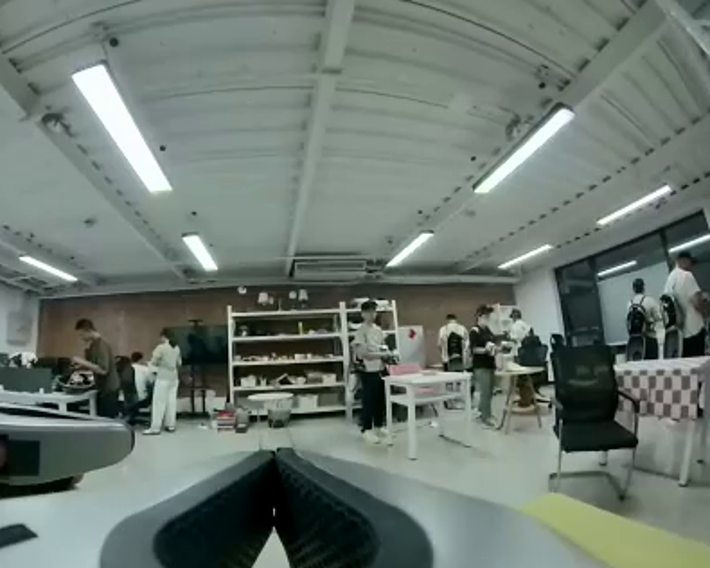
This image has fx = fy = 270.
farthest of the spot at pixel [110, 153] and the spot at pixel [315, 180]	The spot at pixel [315, 180]
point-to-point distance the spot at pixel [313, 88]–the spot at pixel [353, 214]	6.5 feet
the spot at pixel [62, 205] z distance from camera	6.1 feet
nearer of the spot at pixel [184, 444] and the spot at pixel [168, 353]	The spot at pixel [184, 444]
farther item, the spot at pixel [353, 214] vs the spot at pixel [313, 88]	The spot at pixel [353, 214]
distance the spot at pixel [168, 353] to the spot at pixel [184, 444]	4.3 feet
